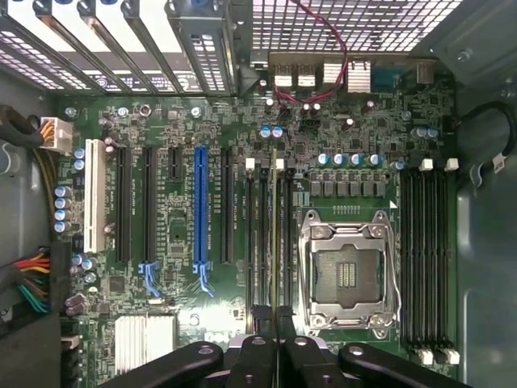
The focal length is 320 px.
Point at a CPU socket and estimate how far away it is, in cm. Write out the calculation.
Location: (349, 290)
Edges: (349, 222), (349, 327)
Span in pixels = 327 − 222 = 105 px
Real span ≈ 8.3 cm
Depth = focal length × real span / span in pixels = 320 × 8.3 / 105 = 25.3 cm
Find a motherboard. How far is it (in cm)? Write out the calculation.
Location: (207, 209)
Edges: (60, 237), (455, 225)
Span in pixels = √((455 − 60)² + (237 − 225)²) = 395 px
Real span ≈ 31.7 cm
Depth = focal length × real span / span in pixels = 320 × 31.7 / 395 = 25.7 cm
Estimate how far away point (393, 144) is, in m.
0.258
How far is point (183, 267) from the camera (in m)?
0.252
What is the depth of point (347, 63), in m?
0.229
